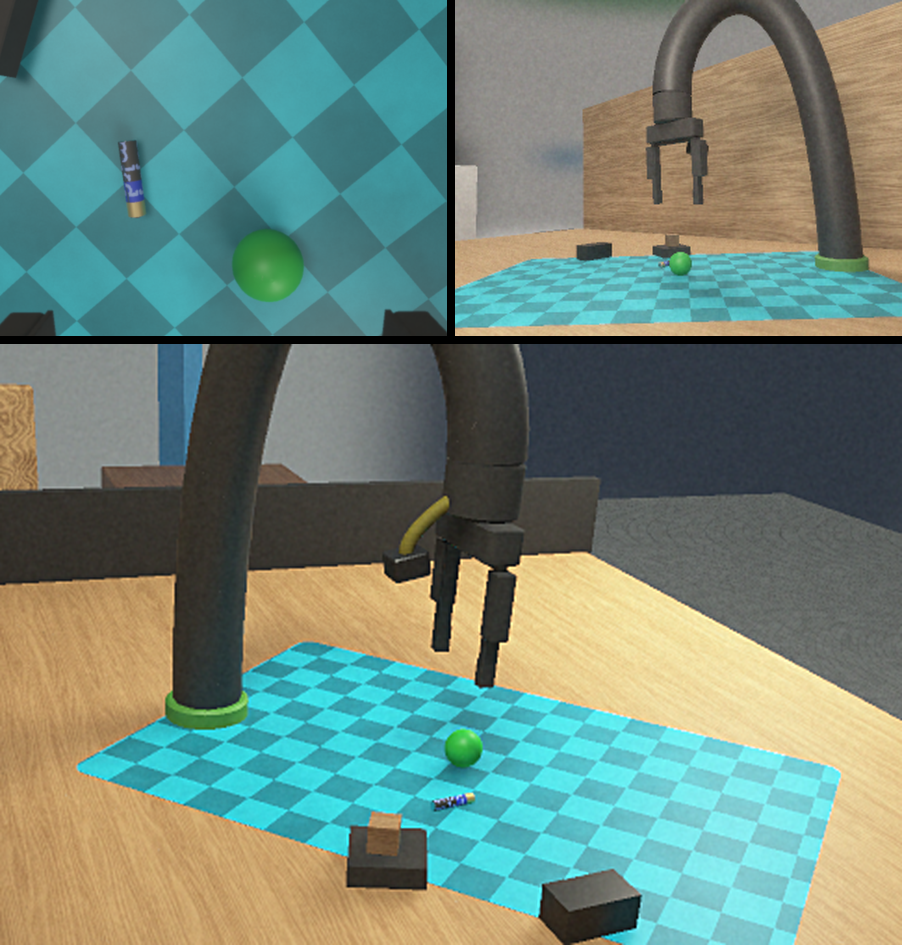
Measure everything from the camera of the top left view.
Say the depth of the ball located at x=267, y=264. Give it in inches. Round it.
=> About 7 inches.
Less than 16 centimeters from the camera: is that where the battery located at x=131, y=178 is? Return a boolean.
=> False
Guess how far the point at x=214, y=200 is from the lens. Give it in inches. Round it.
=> About 9 inches.
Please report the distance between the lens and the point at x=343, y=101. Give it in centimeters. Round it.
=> About 21 centimeters.
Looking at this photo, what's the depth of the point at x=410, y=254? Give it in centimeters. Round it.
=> About 23 centimeters.
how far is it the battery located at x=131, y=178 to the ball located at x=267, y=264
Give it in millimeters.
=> About 89 millimeters.
